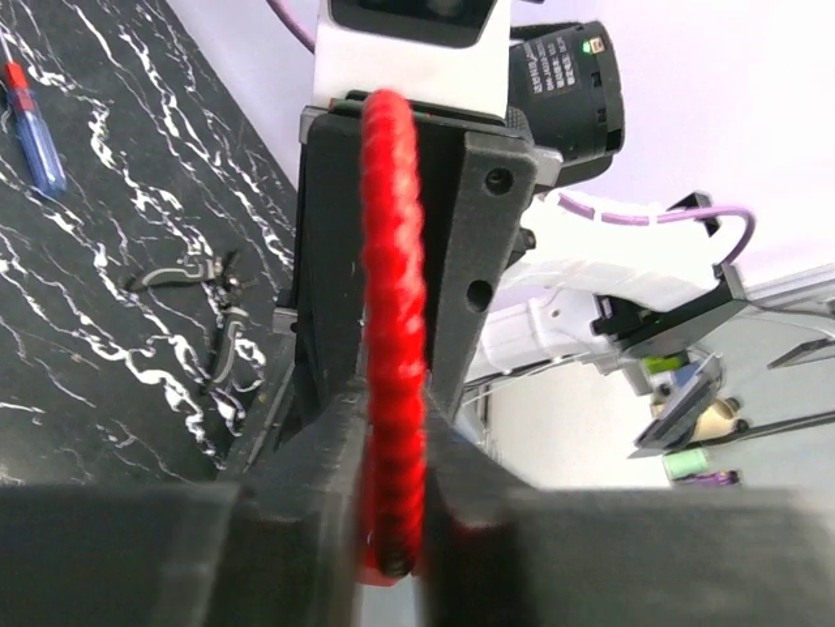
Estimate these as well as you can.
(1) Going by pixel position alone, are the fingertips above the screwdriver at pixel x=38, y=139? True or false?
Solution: False.
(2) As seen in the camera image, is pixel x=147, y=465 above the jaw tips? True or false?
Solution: False.
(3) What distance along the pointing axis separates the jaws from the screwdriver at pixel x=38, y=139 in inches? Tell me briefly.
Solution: Around 12 in to go.
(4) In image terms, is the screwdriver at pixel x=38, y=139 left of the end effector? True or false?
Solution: true
